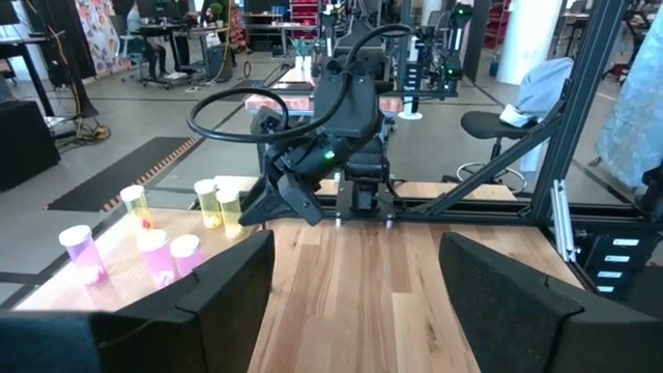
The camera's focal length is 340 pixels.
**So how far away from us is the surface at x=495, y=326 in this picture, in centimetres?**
About 7.7 centimetres.

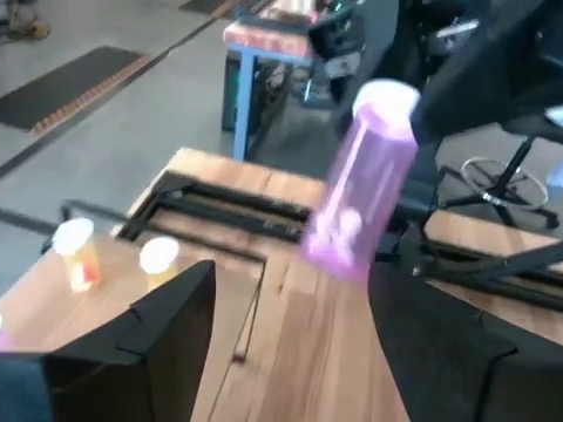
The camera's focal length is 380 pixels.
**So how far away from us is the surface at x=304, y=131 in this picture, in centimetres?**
About 230.6 centimetres.

